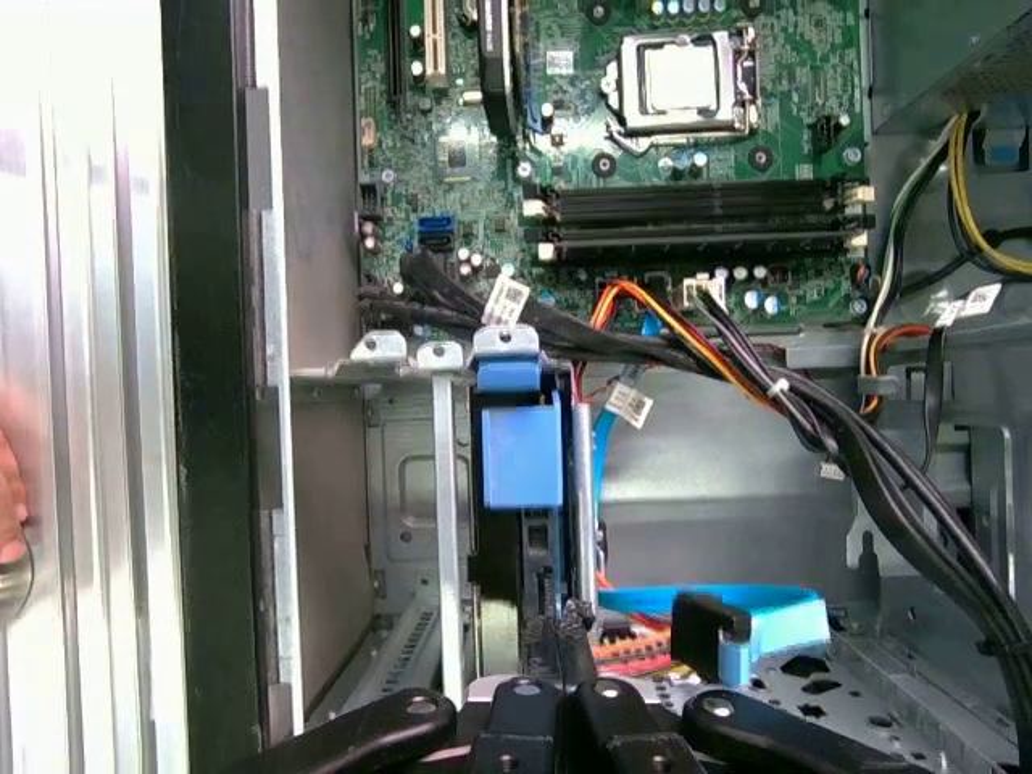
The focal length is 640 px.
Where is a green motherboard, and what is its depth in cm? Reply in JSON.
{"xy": [431, 157], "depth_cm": 31.0}
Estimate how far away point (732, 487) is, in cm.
32.4
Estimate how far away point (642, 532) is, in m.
0.33
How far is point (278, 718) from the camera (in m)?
0.16
